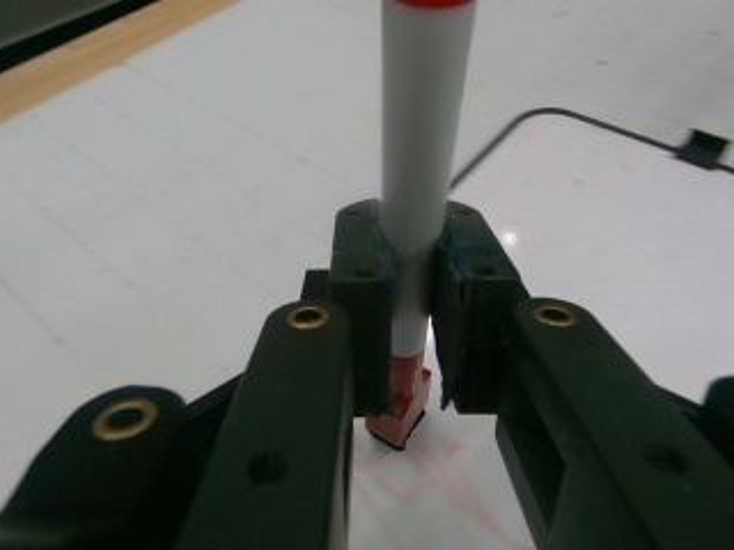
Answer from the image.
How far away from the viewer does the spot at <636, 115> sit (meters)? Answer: 0.226 m
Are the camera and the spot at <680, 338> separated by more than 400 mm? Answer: no
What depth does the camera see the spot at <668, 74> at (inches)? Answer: 9.6 in
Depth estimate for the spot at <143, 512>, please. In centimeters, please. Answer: 5.0 cm
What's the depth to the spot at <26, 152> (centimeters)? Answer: 24.8 cm
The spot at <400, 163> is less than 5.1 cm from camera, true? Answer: no
